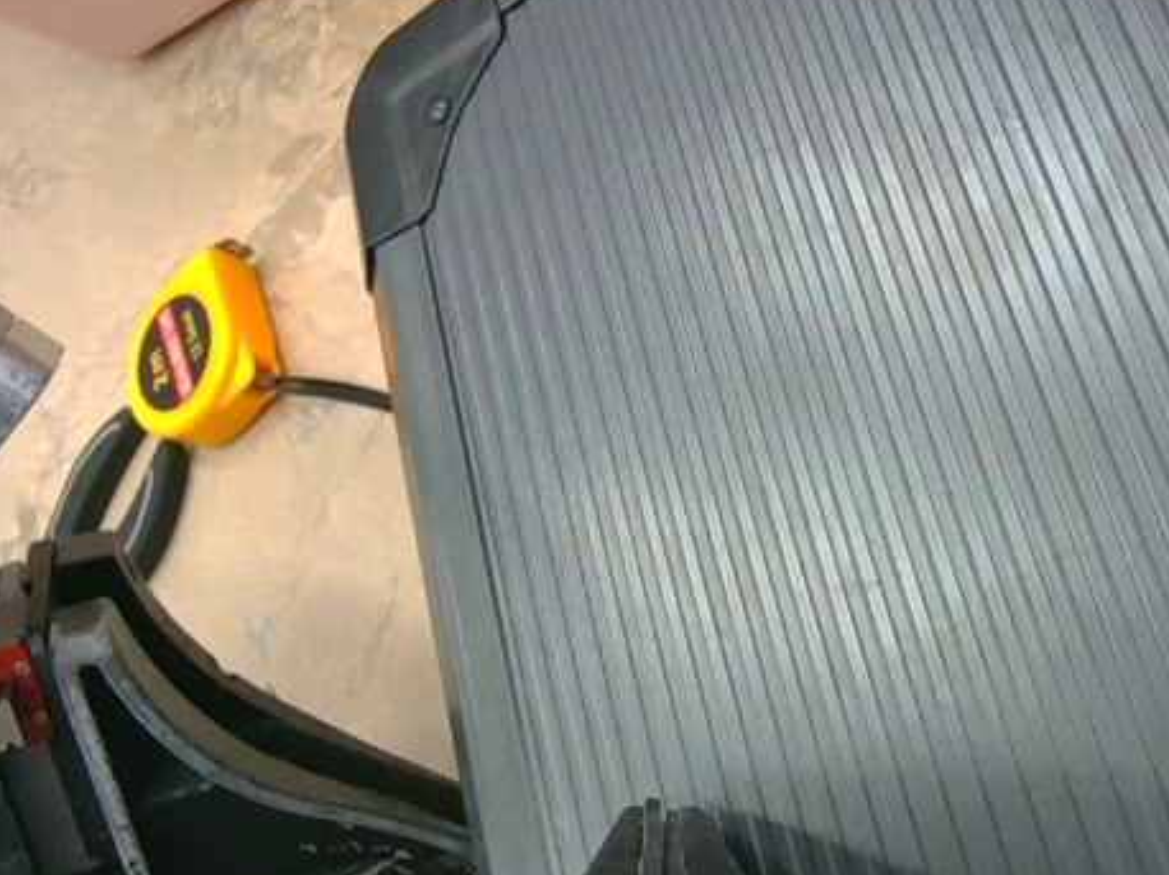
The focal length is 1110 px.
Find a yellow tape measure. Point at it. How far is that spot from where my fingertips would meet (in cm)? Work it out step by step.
Where the fingertips would meet: at (665, 823), depth ≈ 14.6 cm
Yellow tape measure: at (208, 345), depth ≈ 35.8 cm
Ahead = object depth − fingertip depth = 35.8 − 14.6 = 21.2 cm
Right of the fingertips ≈ -15.2 cm
Down from the fingertips ≈ -10.2 cm
Total distance = √(ahead² + right² + down²) = √(21.2² + (-15.2)² + (-10.2)²) = 28.0 cm
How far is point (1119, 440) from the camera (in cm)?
13.0
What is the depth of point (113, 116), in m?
0.447
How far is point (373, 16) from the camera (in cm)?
36.8
